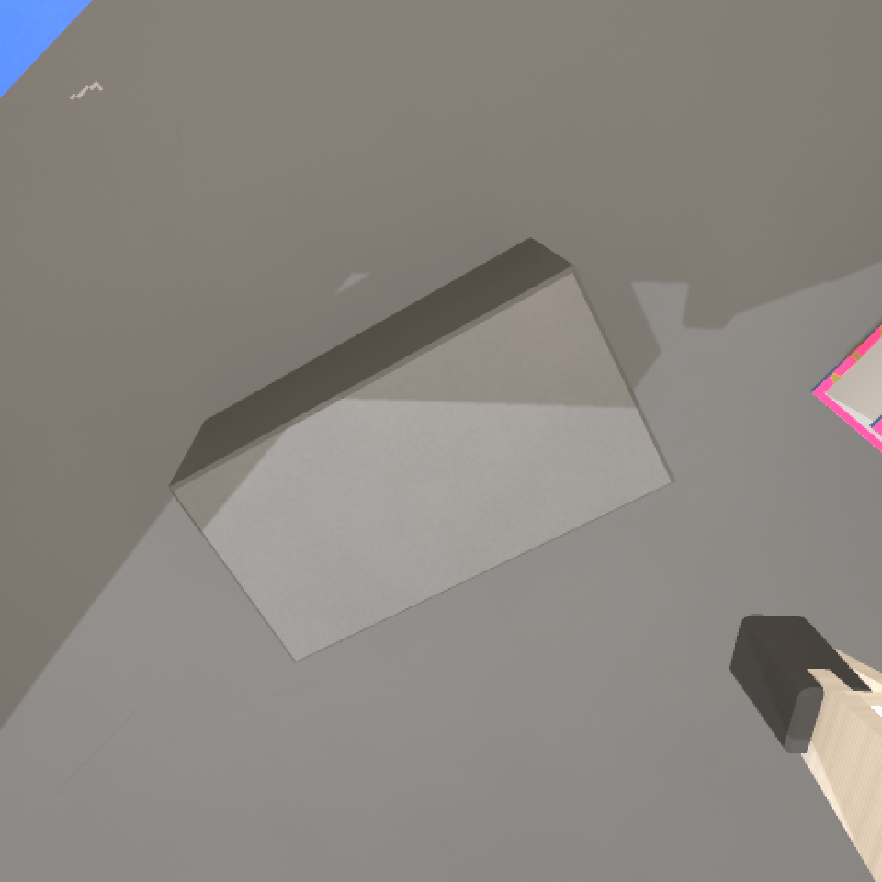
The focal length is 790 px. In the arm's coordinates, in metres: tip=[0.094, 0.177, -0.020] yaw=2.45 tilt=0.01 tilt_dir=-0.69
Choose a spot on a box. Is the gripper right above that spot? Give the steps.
Box: pixel (421, 452)
Going straight down, the gripper lands at: (348, 504)
Offset right in the picture ≈ 0.012 m
Offset up in the picture ≈ 0.010 m
Picture right, in the arm's axes = (cos(yaw), sin(yaw)) = (cos(2.45), sin(2.45)) = (-0.770, 0.638)
Picture up, in the arm's axes = (-sin(yaw), cos(yaw)) = (-0.638, -0.770)
Move = offset right · picture right + offset up · picture up = 0.012 · (-0.770, 0.638) + 0.010 · (-0.638, -0.770) = (-0.016, 0.000) m
Goal = tip + move = (0.094, 0.177) + (-0.016, 0.000) = (0.078, 0.177) m
Distance to move = √((-0.016)² + 0.000²) = 0.016 m
Lined up (within 0.02 m)? 0.016 < 0.02, so yes
